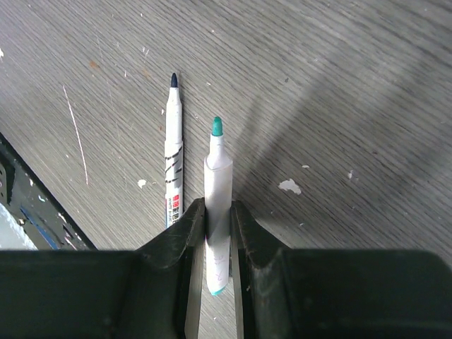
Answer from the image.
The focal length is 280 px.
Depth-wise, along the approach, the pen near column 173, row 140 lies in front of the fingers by 2.8 cm.
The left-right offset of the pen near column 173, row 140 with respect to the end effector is 2.4 cm left.
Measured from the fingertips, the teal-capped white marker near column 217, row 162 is 3.9 cm away.
